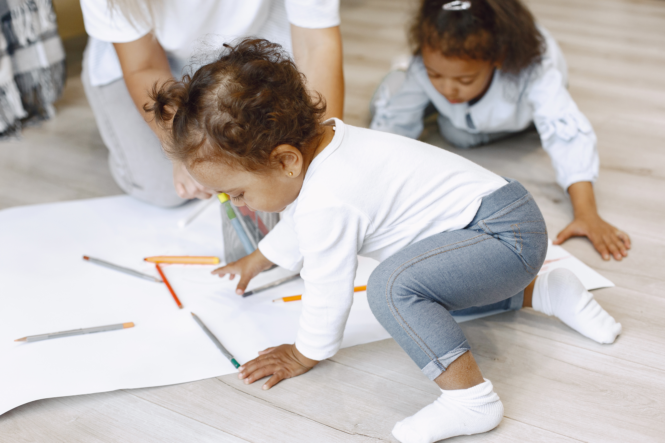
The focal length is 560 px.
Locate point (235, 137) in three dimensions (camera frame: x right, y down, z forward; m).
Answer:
(-0.11, -0.09, 0.61)

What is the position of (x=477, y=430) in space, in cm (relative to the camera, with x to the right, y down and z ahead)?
(18, 25, 68)

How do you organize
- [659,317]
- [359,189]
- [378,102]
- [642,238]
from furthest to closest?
1. [378,102]
2. [642,238]
3. [659,317]
4. [359,189]

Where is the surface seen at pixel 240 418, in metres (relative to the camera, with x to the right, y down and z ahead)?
(-0.12, 0.25, 0.72)

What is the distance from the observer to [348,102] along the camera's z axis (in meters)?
1.65

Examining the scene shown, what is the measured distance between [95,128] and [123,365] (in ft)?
3.07

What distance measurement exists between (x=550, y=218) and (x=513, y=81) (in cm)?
32

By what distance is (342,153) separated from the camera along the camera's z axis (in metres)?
0.68

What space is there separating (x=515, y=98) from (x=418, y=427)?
0.84 metres

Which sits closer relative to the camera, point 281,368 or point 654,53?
point 281,368

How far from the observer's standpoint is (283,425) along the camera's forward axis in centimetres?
71

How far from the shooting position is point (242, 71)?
0.63m

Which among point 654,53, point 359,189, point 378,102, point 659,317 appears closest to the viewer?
point 359,189

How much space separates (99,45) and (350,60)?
3.29ft

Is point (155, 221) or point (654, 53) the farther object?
point (654, 53)

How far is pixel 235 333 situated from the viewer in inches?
33.4

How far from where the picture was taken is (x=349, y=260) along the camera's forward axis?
68 cm

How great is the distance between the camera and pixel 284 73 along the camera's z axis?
0.65 m

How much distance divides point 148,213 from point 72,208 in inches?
6.4

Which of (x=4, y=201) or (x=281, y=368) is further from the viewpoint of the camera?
(x=4, y=201)

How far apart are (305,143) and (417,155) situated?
0.15m

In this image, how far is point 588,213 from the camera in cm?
108

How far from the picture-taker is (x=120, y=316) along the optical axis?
0.88 meters
